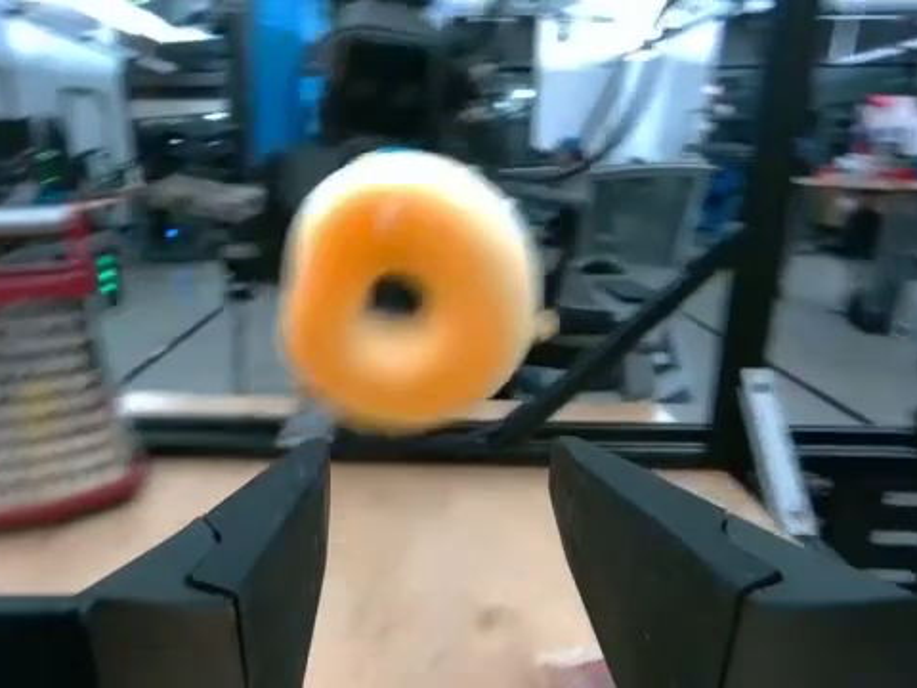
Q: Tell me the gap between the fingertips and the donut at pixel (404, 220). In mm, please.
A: 78
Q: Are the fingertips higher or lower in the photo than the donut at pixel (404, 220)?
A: lower
